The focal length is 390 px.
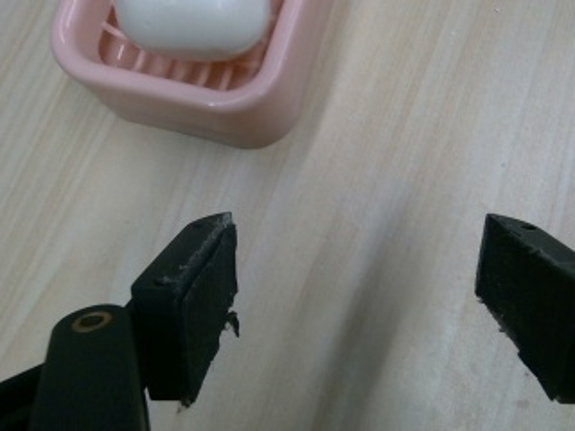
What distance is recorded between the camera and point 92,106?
0.17 m

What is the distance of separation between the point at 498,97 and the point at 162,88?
126 millimetres

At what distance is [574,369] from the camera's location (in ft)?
0.21

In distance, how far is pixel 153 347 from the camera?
7.2 cm

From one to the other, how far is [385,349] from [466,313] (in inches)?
1.29

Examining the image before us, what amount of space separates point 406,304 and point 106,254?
0.12 meters

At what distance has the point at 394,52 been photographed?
0.514 ft

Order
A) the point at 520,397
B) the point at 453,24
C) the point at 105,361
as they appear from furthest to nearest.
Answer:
1. the point at 453,24
2. the point at 520,397
3. the point at 105,361

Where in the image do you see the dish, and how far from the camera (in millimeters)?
(212, 103), 129 millimeters

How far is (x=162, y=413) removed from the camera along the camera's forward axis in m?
0.14

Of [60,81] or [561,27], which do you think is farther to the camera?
[60,81]

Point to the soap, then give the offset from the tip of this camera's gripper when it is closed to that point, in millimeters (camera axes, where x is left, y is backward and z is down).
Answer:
(189, 20), offset (50, -11, -68)

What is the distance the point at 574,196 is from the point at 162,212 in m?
0.16

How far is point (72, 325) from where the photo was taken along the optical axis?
6.7 centimetres

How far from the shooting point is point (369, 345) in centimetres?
14.2

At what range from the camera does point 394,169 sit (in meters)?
0.15

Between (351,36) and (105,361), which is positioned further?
(351,36)

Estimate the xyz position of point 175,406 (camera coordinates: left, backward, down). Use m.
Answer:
(0.041, -0.148, 0.071)

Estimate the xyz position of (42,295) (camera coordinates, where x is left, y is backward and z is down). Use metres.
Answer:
(0.096, -0.162, 0.031)
